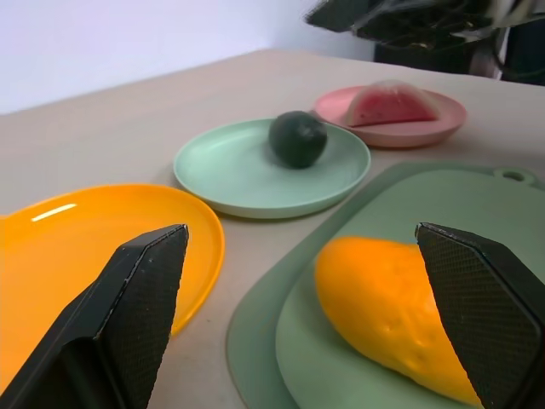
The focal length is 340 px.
Question: Is it the case that the surface at [392, 176] lies farther from the camera than the pink plate @ [443, 119]?
Answer: no

Question: how far is it the surface at [157, 178] to the surface at [474, 244]
Answer: My estimate is 31 centimetres.

Question: Give the pixel coordinates of a dark green avocado.
Answer: [298, 139]

Question: Tell me how far it is between the surface at [516, 289] and the surface at [223, 160].
Answer: Roughly 32 centimetres in a straight line.

Question: I'd like the distance from the camera to the watermelon wedge @ [393, 104].
Answer: Depth: 38 centimetres.

